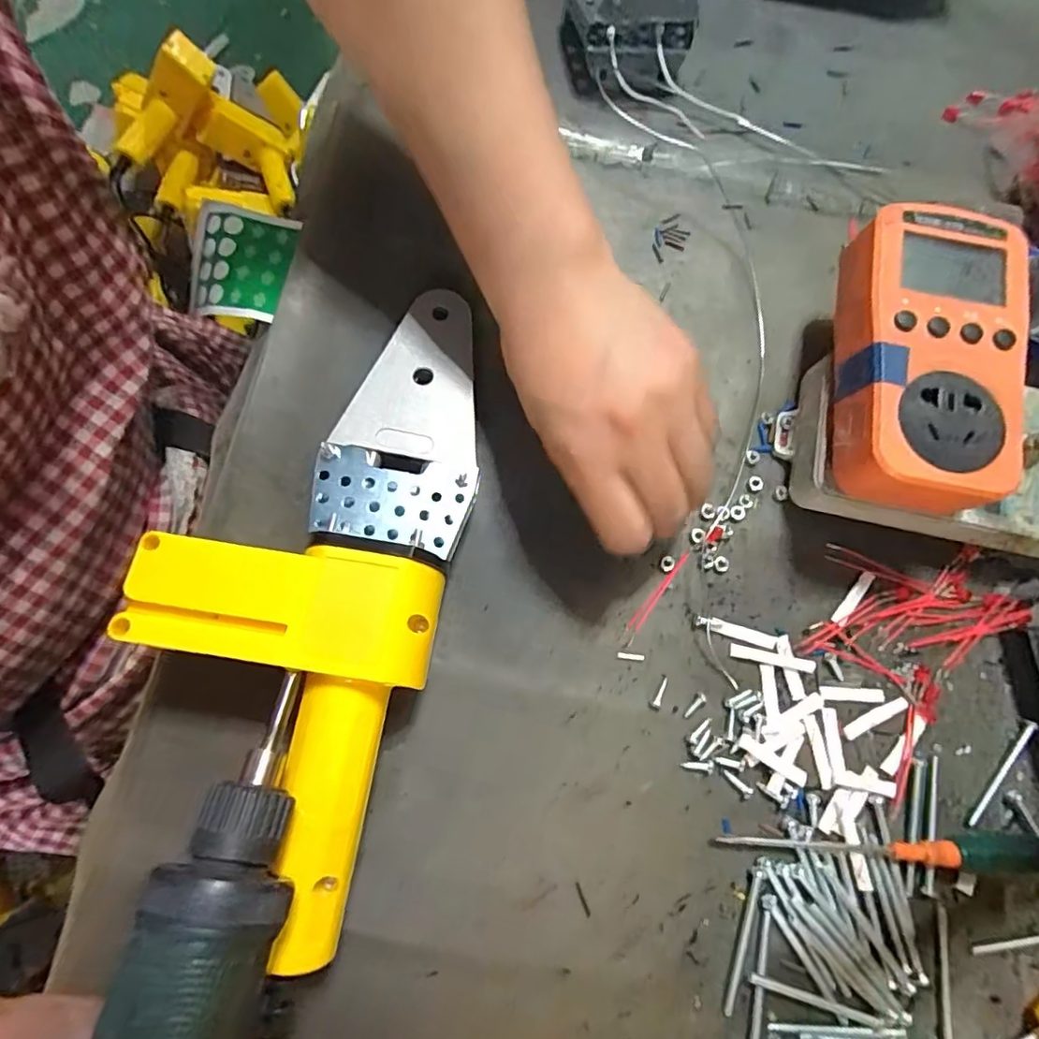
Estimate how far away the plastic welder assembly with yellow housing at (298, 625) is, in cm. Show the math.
Endpoints: (471, 355), (267, 972)
Actual size ≈ 27.7 cm
Apparent size = √((471 - 267)² + (972 - 355)²) = 650 px
Focal length ≈ 560 px
Distance from the camera = focal length × actual size / apparent size = 560 × 27.7 / 650 = 23.9 cm
